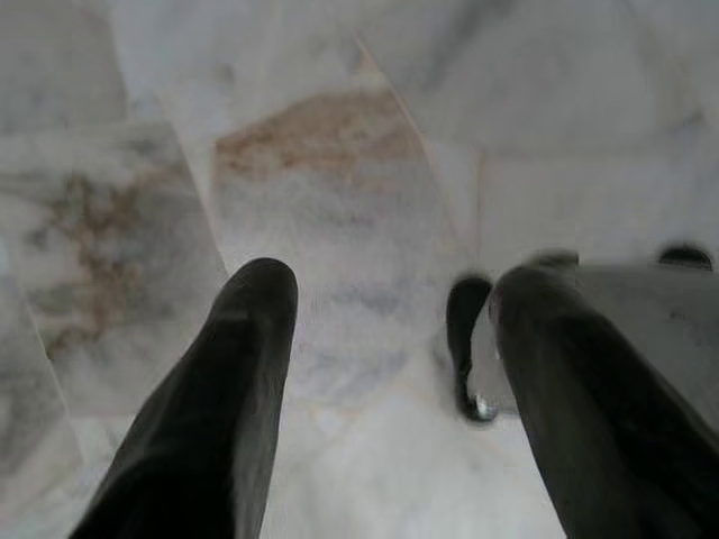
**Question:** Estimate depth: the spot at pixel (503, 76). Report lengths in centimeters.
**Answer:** 61.0

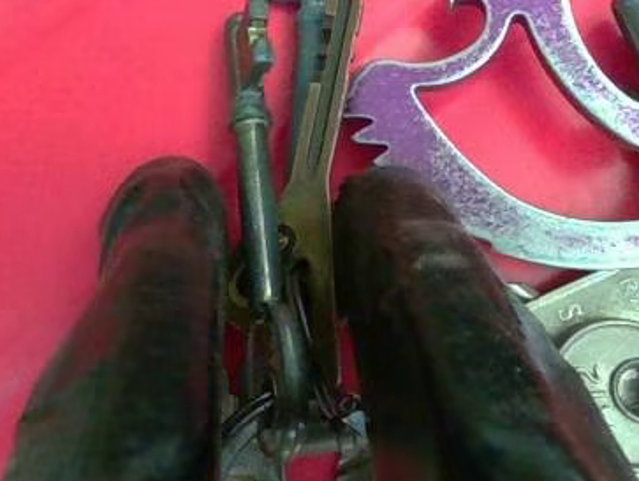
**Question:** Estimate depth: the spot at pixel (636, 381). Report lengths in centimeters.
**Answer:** 10.4

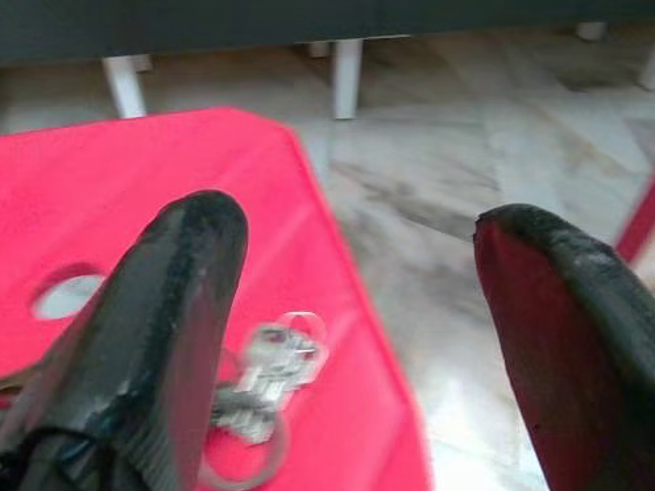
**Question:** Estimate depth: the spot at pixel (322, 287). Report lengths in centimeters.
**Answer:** 24.0

